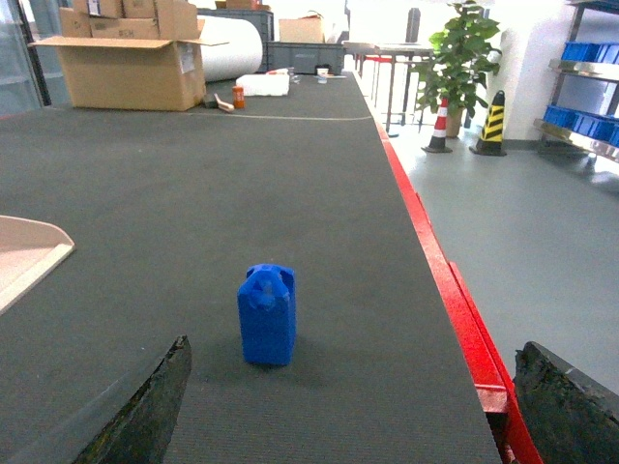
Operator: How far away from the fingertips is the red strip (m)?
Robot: 0.429 meters, roughly.
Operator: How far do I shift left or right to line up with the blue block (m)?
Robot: 0.055 meters left, roughly.
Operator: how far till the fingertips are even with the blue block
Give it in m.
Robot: Around 0.182 meters to go.
